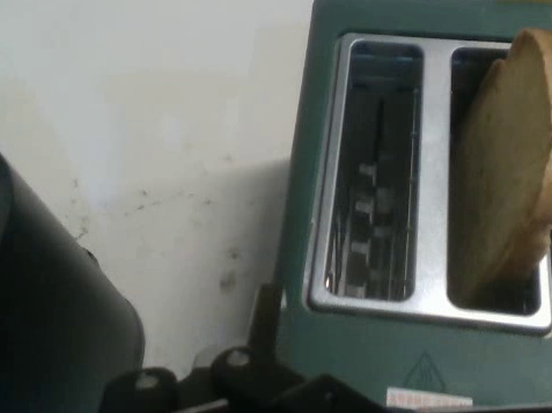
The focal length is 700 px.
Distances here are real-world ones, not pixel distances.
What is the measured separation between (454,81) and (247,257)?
0.608 feet

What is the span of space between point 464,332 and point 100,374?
0.195m

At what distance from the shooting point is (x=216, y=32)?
21.99 inches

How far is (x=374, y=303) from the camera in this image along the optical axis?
10.67 inches

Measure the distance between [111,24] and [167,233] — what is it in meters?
0.199

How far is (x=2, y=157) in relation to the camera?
279mm

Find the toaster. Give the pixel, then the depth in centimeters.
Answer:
(323, 132), 31.6 centimeters

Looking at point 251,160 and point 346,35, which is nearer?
point 346,35

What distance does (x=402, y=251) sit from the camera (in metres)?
0.310

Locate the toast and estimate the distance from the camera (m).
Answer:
[525,155], 0.268 m

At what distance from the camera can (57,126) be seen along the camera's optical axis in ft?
1.715

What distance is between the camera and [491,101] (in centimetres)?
32.0

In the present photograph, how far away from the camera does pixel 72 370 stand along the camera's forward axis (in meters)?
0.334

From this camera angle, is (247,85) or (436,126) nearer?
(436,126)

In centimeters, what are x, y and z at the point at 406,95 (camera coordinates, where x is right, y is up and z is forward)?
(7.0, 5.9, 36.8)

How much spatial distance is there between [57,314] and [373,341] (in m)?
0.141

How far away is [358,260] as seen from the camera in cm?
36.8

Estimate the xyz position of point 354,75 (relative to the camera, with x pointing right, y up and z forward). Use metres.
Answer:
(0.041, 0.068, 0.358)

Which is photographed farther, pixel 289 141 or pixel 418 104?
pixel 289 141
